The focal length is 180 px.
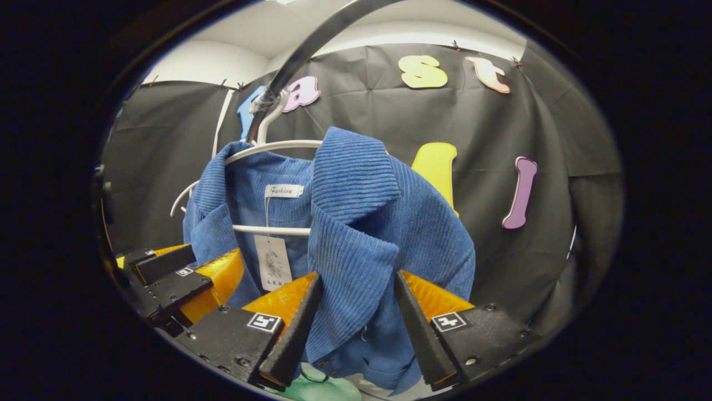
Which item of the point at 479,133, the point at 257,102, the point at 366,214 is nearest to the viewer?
the point at 366,214

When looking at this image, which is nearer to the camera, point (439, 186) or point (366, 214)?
point (366, 214)

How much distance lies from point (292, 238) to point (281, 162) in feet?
0.360

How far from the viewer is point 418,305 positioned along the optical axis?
0.268 feet

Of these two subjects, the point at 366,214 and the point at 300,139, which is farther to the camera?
the point at 300,139

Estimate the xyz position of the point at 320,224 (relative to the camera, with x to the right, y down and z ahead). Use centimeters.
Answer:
(-2.8, 1.7, 13.2)

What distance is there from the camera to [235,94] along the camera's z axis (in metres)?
0.777

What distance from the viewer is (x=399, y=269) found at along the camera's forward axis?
140 mm

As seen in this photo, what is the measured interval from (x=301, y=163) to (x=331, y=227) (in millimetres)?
125

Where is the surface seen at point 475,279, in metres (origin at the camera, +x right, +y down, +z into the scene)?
(0.456, 0.324, 0.513)

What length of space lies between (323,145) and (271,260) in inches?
6.62

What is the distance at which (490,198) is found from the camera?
1.566 feet

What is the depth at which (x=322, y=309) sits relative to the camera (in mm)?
126

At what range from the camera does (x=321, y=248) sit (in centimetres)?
13.3

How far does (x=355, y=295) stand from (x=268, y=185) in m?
0.167

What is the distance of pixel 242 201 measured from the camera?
0.636ft

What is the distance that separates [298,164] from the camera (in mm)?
211

